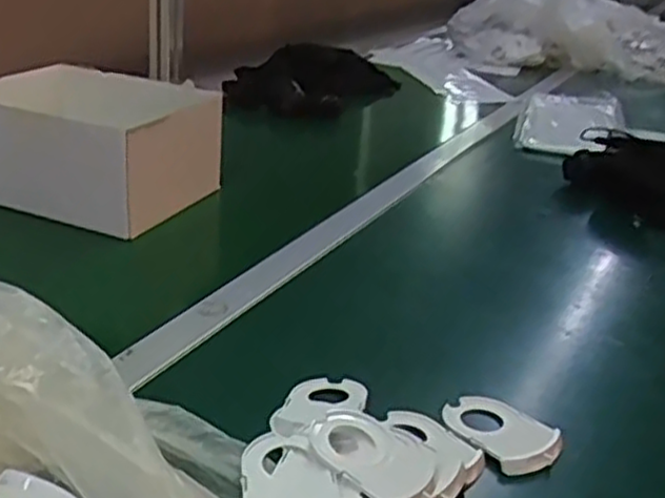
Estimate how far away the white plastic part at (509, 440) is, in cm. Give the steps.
Edges: (442, 408), (553, 462)
True size ≈ 8.5 cm
Size in the image = √((553 - 442)² + (462 - 408)²) = 123 px
Focal length ≈ 800 px
Depth = focal length × true size / size in the image = 800 × 8.5 / 123 = 55.3 cm
